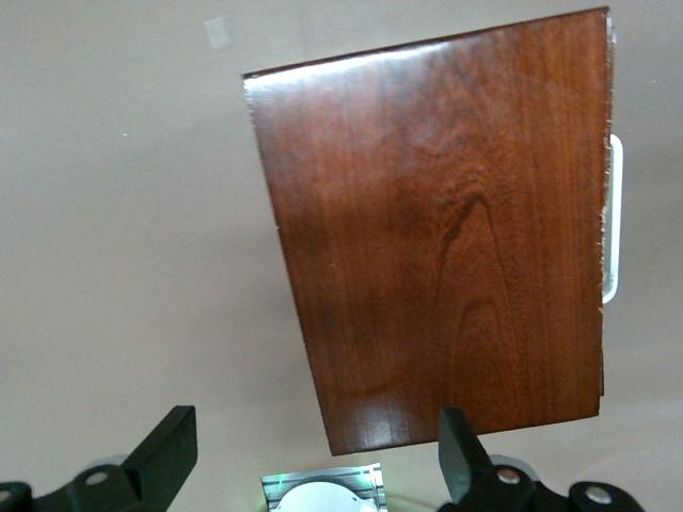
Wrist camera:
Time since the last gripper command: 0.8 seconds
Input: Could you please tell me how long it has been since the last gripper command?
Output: 0.8 seconds
Input: the depth at the surface at (279, 133) in mm?
Output: 302 millimetres
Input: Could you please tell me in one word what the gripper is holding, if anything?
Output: Nothing
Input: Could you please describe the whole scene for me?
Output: A glossy, reddish-brown wood-grain piece with a white handle on its right side rests on a plain, pale surface. Below it, at the bottom edge of the photo, is a partly visible item with a rounded white shape in front of a greenish, patterned part. Two black gripper fingers reach in from the lower left and lower right.
Input: What's the depth to the box at pixel (448, 235) in mm?
Output: 327 millimetres
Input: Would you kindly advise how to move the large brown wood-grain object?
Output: Pull gently by its handle.
